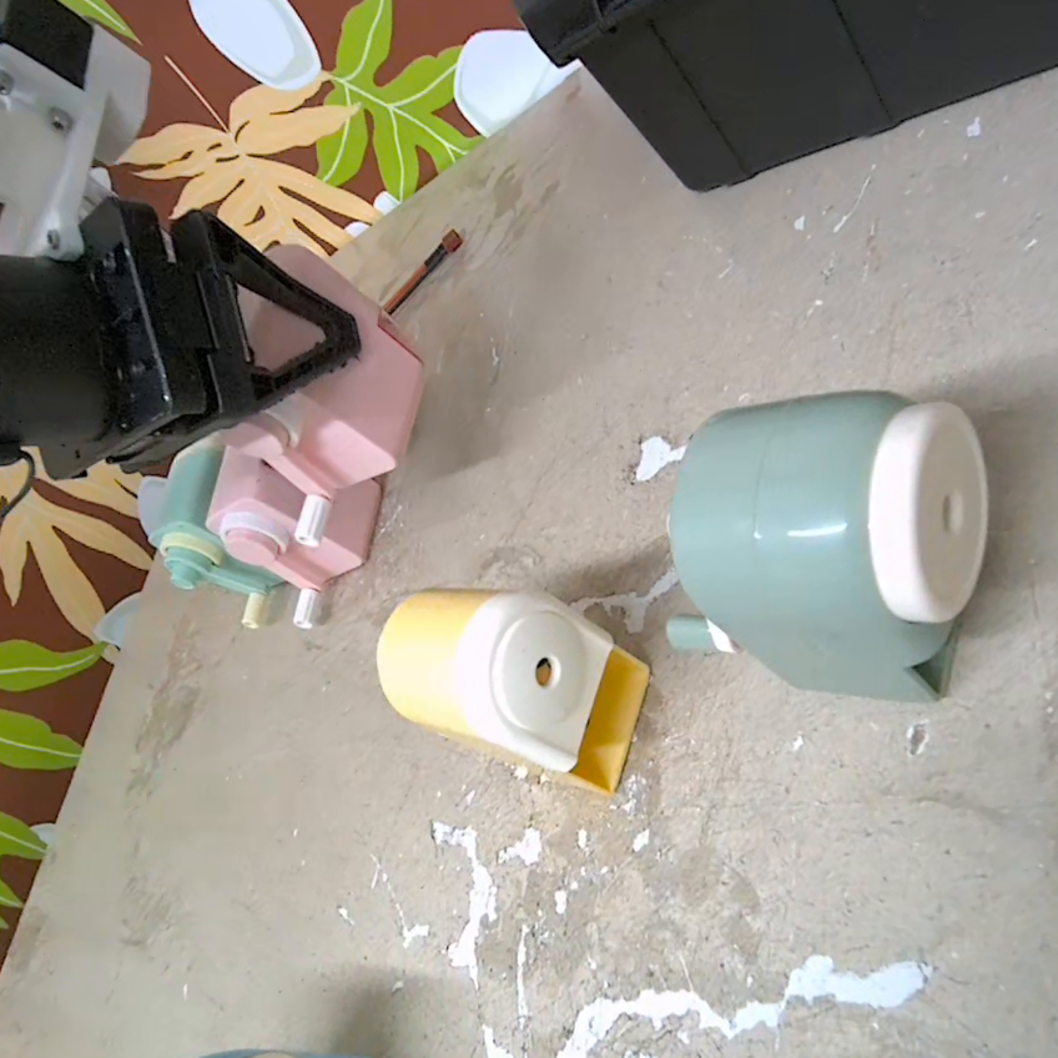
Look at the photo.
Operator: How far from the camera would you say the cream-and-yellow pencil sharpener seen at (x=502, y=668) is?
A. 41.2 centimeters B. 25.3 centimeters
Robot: B
